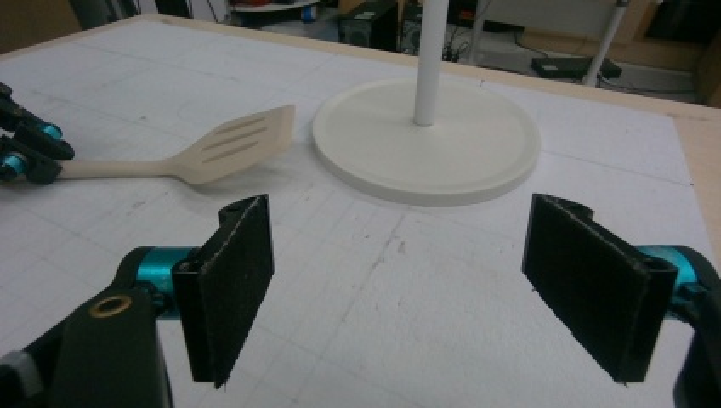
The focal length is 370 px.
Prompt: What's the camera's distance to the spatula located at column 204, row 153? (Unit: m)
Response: 0.299

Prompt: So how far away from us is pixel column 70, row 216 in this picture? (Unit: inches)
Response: 10.5

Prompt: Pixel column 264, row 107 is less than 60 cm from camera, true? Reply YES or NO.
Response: YES.

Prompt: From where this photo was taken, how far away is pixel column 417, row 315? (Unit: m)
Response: 0.208

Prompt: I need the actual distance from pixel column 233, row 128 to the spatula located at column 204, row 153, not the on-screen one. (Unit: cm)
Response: 3.2

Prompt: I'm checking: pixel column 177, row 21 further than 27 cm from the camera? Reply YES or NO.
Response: YES.

